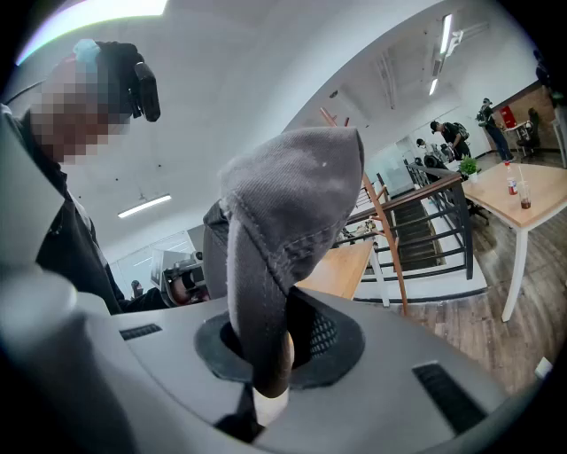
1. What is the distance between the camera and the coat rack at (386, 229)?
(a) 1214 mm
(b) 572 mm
(b) 572 mm
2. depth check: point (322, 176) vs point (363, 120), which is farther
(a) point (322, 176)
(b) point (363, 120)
(b) point (363, 120)
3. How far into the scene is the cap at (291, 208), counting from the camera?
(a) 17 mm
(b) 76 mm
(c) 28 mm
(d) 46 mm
(b) 76 mm
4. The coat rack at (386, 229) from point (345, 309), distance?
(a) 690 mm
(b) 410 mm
(a) 690 mm
